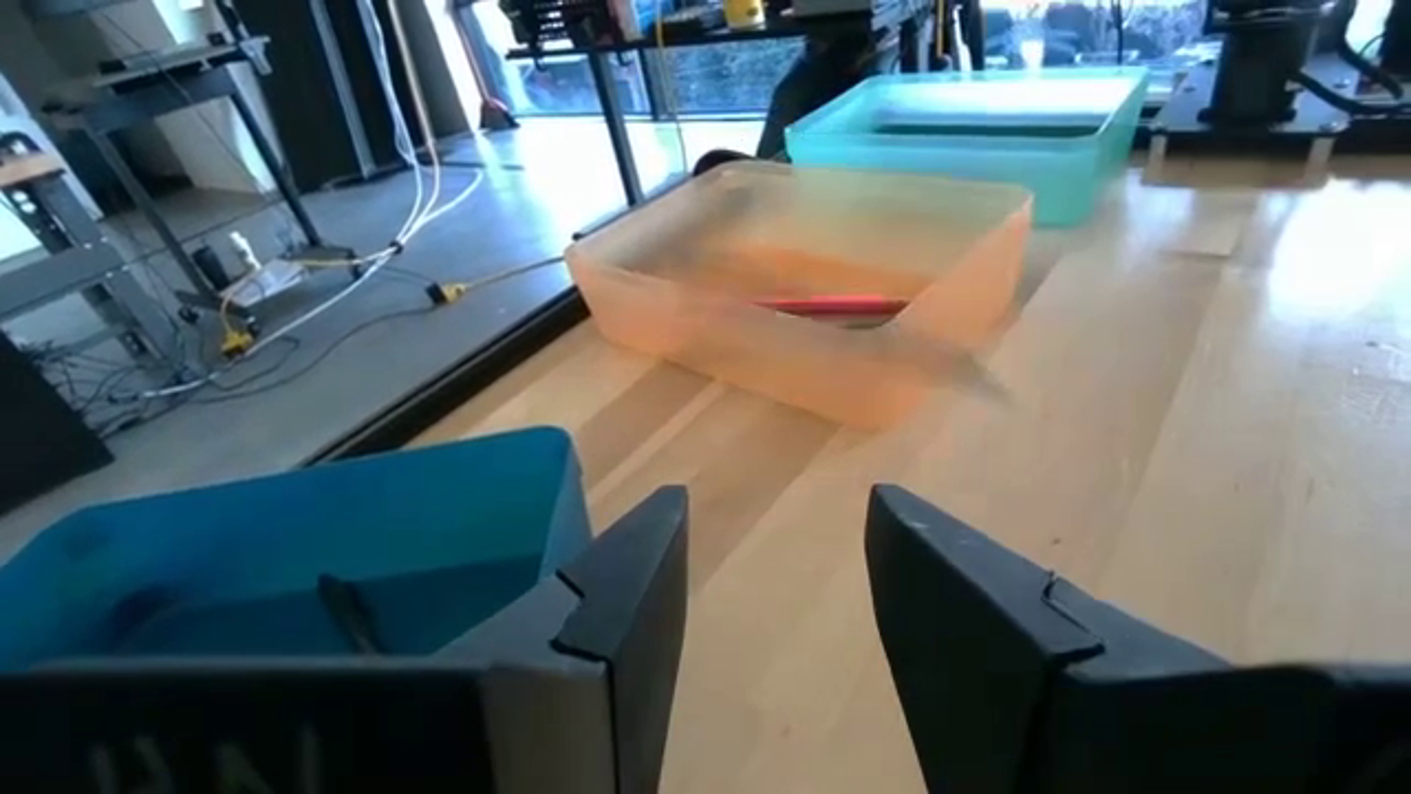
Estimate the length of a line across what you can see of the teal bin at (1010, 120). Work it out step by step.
True span ≈ 27.4 cm
Opposite edges: (788, 147), (1129, 147)
Apparent span = 1129 - 788 = 341 px
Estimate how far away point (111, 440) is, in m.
2.57
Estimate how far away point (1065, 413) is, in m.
0.36
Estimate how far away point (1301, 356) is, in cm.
36.3
